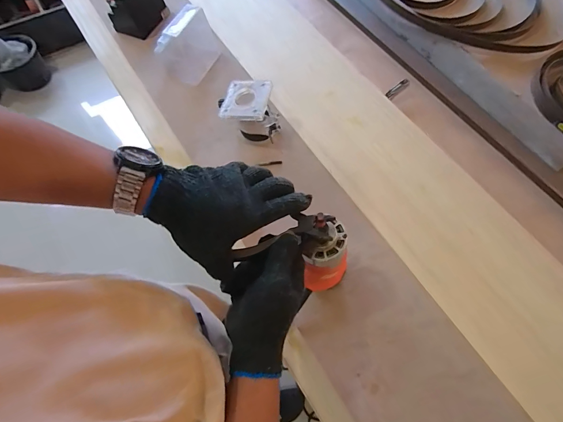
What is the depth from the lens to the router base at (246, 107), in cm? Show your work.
Edges: (218, 115), (279, 115)
Actual size across the line of sight: about 12.0 cm
Apparent size = 279 - 218 = 61 px
Focal length: about 320 px
Distance from the camera = focal length * actual size / apparent size = 320 * 12.0 / 61 = 63.0 cm
